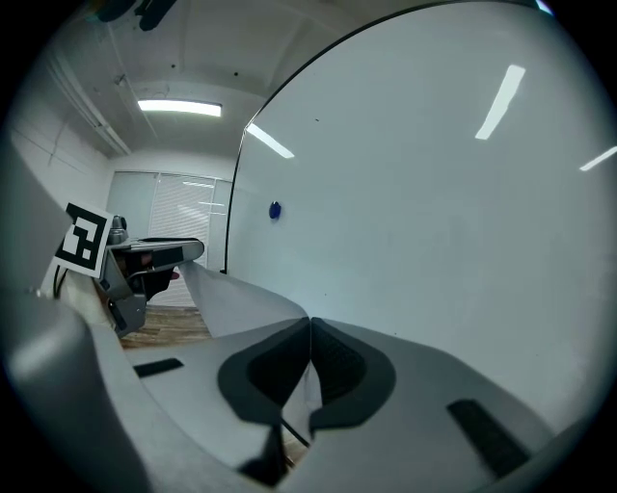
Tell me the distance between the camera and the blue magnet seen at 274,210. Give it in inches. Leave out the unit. 9.3
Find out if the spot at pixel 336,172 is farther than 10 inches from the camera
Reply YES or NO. NO
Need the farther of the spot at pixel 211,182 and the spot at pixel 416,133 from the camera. spot at pixel 211,182
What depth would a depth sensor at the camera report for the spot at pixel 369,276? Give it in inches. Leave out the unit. 4.9
